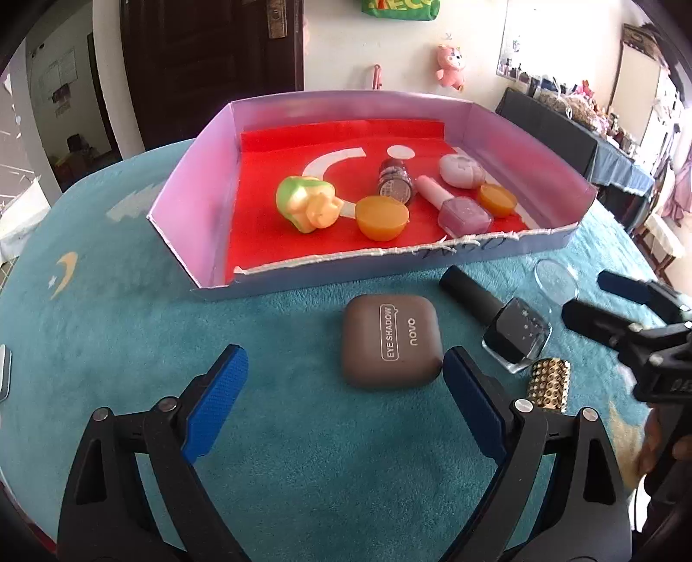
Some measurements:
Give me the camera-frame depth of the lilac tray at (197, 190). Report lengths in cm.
15.0
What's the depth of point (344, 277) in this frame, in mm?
150
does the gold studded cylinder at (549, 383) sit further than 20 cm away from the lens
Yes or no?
No.
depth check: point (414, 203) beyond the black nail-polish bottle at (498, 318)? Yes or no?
Yes.
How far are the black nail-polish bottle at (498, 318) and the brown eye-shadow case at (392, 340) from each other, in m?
0.062
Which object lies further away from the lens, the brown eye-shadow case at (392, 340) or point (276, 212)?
point (276, 212)
